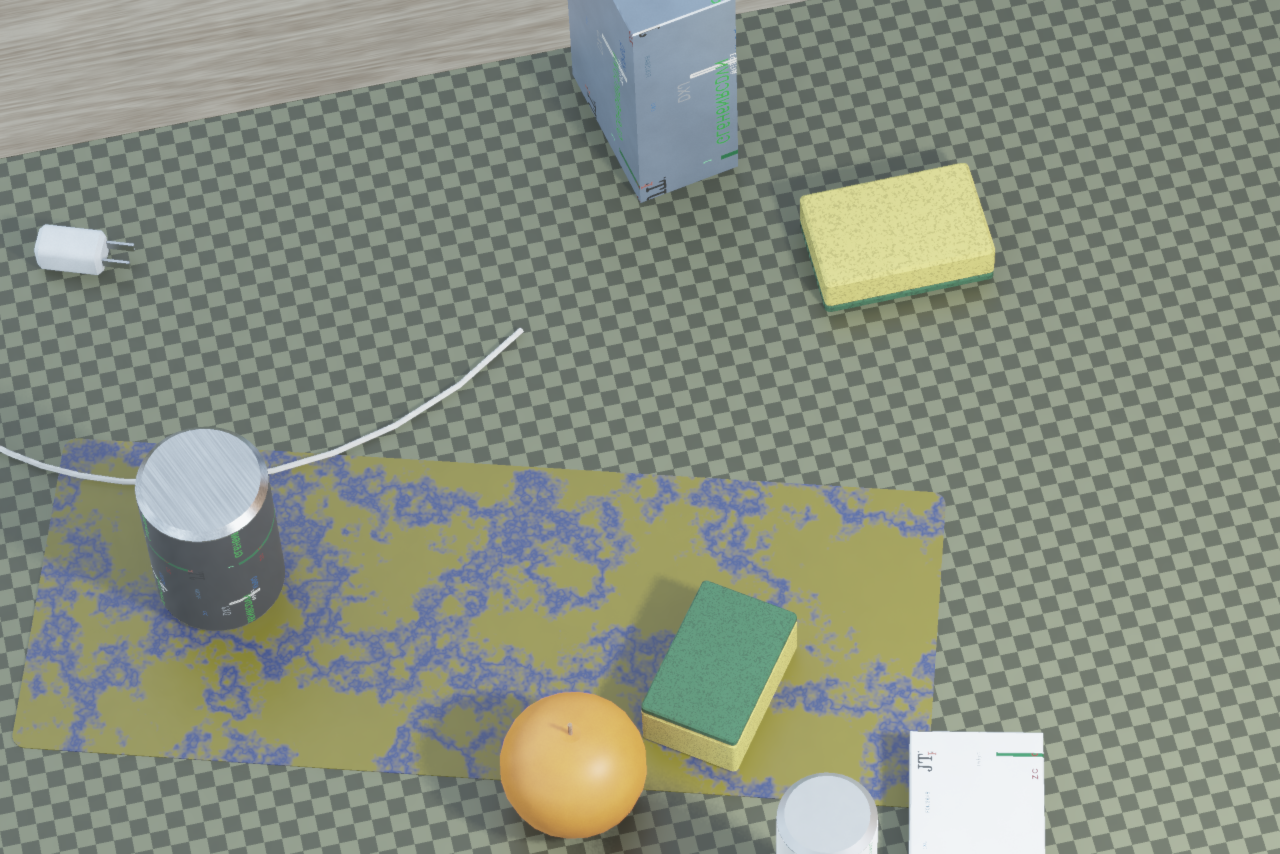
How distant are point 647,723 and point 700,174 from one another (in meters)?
0.380

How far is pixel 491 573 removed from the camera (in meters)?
2.749

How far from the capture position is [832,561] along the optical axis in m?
2.747

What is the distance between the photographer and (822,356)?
9.253 ft

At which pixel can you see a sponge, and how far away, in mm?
(719,675), 2668 mm

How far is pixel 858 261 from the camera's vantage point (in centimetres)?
281.9

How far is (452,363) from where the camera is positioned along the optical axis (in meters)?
2.825

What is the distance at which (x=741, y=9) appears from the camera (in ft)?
13.143

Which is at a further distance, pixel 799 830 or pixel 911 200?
pixel 911 200

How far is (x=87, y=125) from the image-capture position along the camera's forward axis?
3963 millimetres

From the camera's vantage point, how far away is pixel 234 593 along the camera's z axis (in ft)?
8.851

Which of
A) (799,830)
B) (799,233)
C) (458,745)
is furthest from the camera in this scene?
(799,233)

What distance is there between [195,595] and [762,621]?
12.52 inches

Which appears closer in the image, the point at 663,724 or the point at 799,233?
the point at 663,724

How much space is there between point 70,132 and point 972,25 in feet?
4.001

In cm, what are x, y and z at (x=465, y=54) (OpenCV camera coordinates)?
(-14.5, -30.9, 399.0)

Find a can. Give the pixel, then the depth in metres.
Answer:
(210, 528), 2.642 metres

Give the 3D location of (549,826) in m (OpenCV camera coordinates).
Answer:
(-0.049, 0.218, 2.621)

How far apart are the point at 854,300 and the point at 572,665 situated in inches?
11.38
